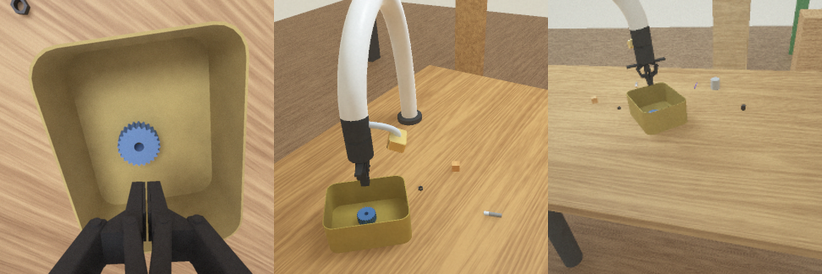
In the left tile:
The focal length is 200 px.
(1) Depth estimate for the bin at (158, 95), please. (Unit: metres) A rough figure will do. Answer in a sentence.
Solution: It's 0.22 meters away.
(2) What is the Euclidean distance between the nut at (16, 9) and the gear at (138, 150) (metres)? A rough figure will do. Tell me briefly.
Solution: About 0.18 meters.
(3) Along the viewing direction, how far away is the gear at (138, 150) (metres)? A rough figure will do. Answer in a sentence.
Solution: It's roughly 0.23 meters from the lens.
